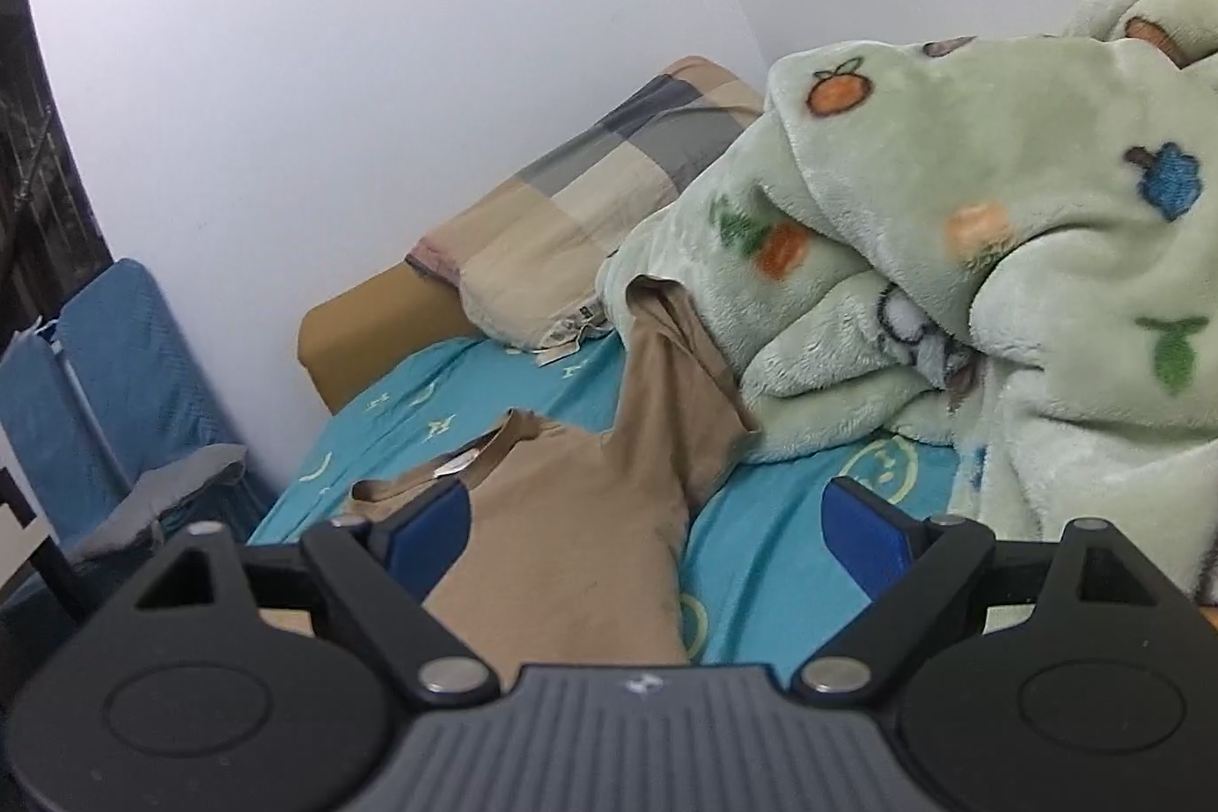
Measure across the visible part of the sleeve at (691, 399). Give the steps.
Real size ≈ 10.1 cm
Edges: (622, 389), (745, 407)
Size in the image = √((745 − 622)² + (407 − 389)²) = 124 px
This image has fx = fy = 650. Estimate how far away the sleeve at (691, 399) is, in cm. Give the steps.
Depth = focal length × real size / size in the image = 650 × 10.1 / 124 = 52.9 cm
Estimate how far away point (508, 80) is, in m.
1.20
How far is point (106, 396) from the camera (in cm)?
117.1
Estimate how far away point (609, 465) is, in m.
0.51
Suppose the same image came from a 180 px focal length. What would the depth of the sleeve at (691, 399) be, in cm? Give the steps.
Depth = focal length × real size / size in the image = 180 × 10.1 / 124 = 14.7 cm
